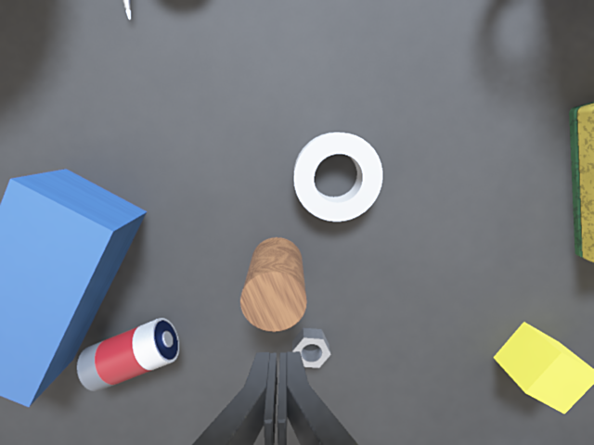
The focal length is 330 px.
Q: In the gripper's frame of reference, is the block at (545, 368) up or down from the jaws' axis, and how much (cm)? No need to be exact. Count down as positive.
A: +8
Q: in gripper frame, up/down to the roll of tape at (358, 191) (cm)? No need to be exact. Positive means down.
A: -4
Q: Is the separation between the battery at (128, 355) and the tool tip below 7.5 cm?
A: no
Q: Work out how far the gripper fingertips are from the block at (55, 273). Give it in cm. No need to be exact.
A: 16
